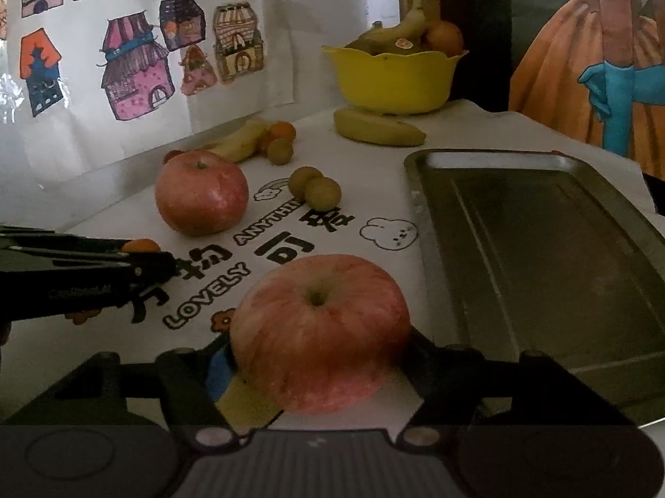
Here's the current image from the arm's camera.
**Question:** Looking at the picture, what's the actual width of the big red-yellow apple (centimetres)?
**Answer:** The breadth of the big red-yellow apple is about 5.3 cm.

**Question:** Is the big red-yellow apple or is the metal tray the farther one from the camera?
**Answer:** Of the big red-yellow apple and the metal tray, the one with the larger depth is the metal tray.

